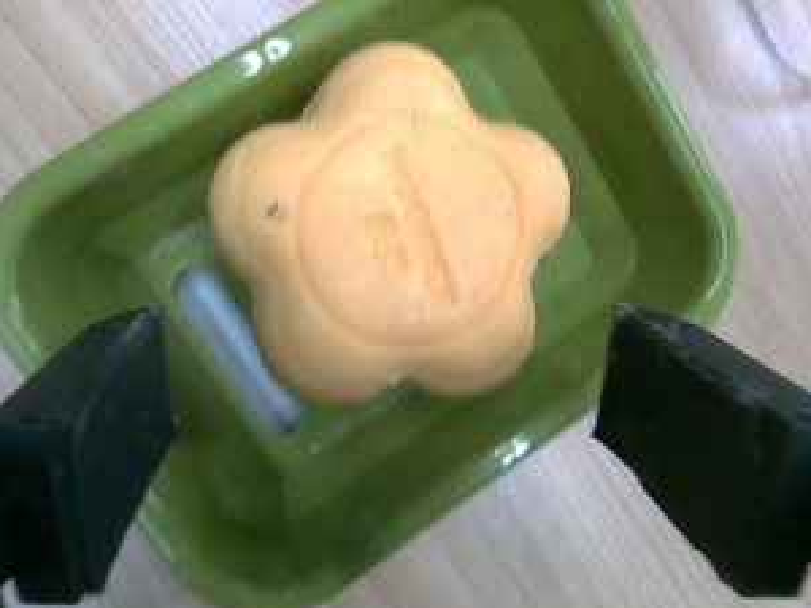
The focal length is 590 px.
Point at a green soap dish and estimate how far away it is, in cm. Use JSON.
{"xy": [677, 174], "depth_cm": 11.2}
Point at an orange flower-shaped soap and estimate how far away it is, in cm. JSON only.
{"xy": [390, 225], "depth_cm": 7.9}
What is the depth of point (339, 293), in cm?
8.6
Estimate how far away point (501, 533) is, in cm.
14.7
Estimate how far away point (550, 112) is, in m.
0.125
